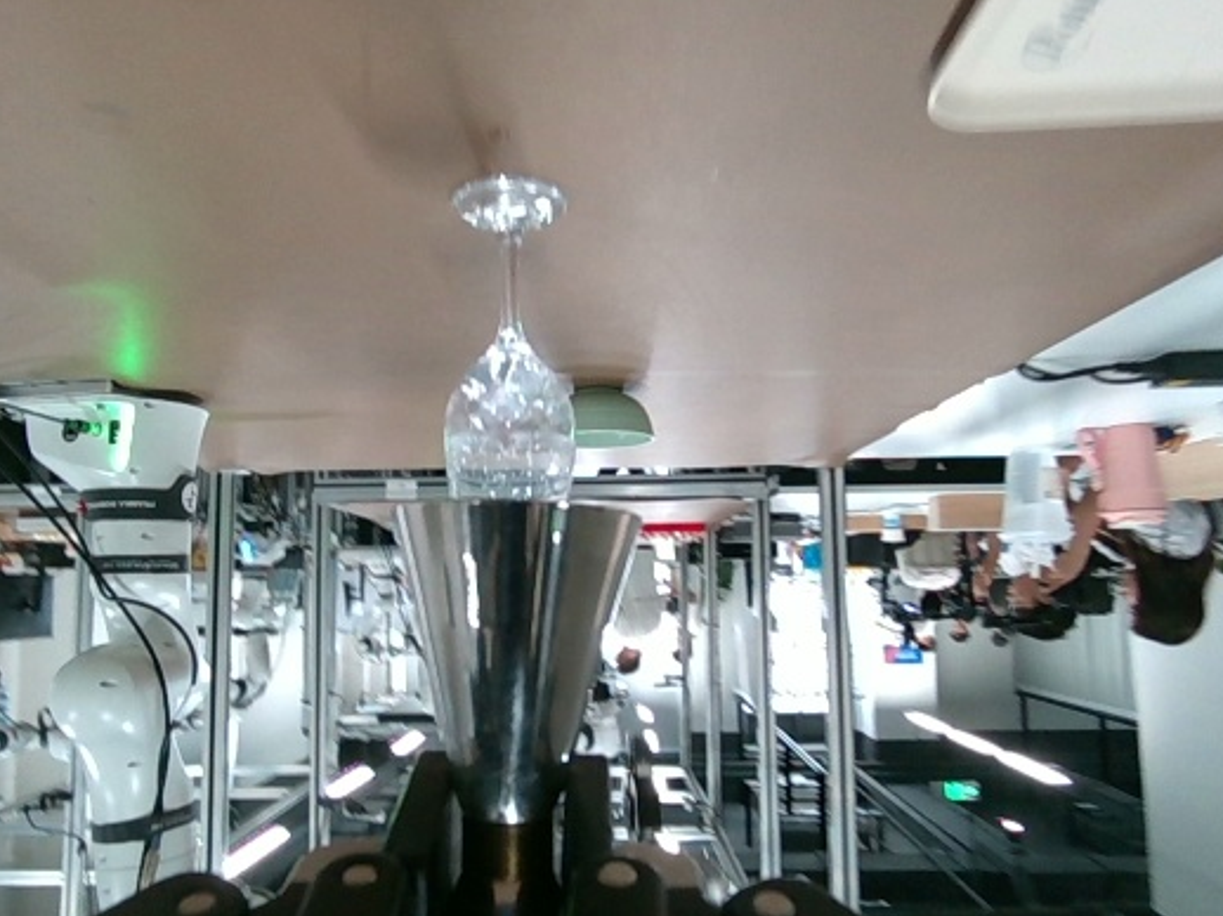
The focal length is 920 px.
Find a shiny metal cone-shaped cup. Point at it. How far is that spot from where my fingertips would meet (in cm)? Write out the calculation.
Where the fingertips would meet: pixel (509, 840), depth ≈ 16.4 cm
Shiny metal cone-shaped cup: pixel (515, 579), depth ≈ 13.1 cm
Forward = object depth − fingertip depth = 13.1 − 16.4 = -3.3 cm
Right of the fingertips ≈ 0.3 cm
Down from the fingertips ≈ -5.0 cm
Distance = √(forward² + right² + down²) = √((-3.3)² + 0.3² + (-5.0)²) = 6.0 cm
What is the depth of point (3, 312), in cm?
75.2
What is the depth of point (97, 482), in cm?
105.9
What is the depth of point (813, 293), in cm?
72.7
